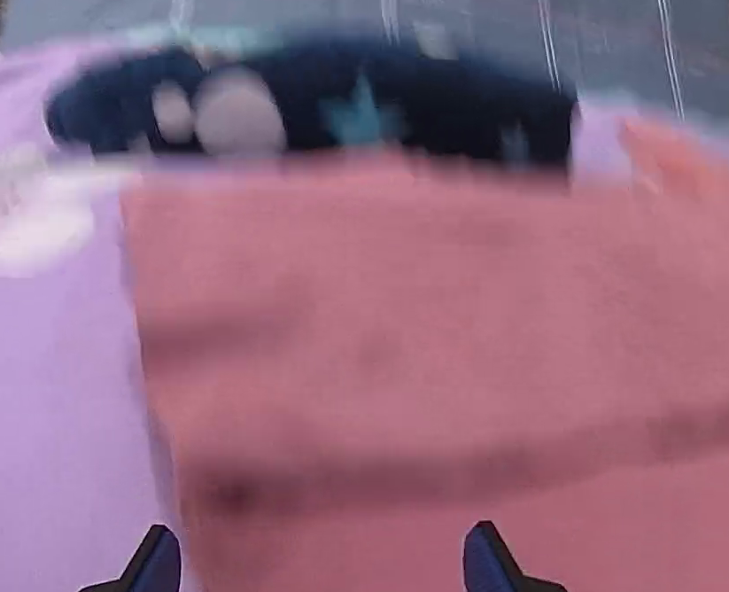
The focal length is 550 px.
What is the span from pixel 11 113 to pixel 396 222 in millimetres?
370

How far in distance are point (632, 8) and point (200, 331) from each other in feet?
3.79

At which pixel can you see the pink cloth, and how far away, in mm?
[509, 369], 189 mm

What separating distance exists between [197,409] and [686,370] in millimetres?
200

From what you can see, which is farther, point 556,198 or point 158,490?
point 556,198

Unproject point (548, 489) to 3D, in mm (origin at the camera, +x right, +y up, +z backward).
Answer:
(57, -57, -153)

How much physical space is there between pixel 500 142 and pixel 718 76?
1042 mm

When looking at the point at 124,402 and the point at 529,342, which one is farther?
the point at 529,342

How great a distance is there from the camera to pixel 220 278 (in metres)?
0.19

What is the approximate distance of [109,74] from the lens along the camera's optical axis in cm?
32.5

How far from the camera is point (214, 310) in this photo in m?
0.18

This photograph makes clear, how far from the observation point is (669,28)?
3.090ft

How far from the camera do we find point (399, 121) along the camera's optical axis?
325mm

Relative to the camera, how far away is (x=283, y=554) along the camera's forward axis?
12.3cm

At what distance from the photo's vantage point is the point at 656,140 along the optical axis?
53.4cm

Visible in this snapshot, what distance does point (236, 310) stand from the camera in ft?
0.60

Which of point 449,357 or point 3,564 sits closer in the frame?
point 3,564

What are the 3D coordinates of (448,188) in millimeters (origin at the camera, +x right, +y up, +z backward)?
(47, 60, -298)
